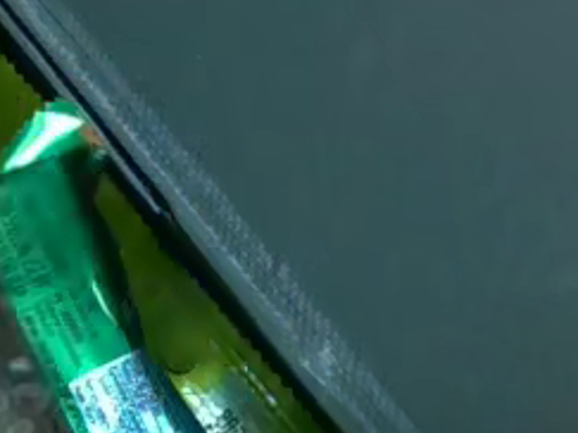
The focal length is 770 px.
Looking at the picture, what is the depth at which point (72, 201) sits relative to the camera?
0.343ft

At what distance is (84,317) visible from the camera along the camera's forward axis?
3.90 inches

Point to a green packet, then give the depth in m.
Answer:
[72, 329], 0.098 m

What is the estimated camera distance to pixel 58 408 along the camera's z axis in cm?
9.6

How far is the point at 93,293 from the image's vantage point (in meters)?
0.101

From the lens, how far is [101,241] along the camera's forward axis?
10.6 centimetres

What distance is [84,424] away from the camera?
3.73 inches

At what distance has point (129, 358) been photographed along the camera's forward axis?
0.099 m

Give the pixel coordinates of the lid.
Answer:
(512,115)

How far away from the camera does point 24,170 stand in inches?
4.04
